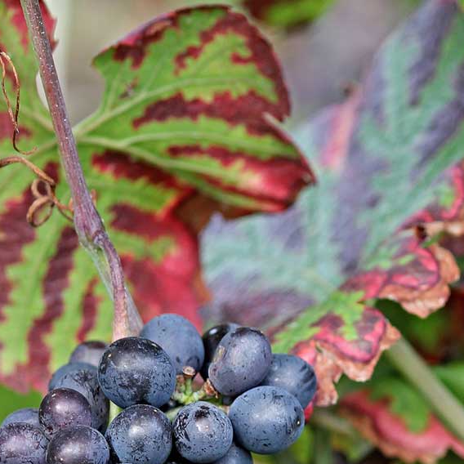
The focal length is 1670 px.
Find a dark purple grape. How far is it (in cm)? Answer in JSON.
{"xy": [136, 372], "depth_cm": 30.8}
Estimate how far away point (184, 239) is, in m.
0.431
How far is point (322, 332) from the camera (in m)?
0.377
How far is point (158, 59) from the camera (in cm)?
39.0
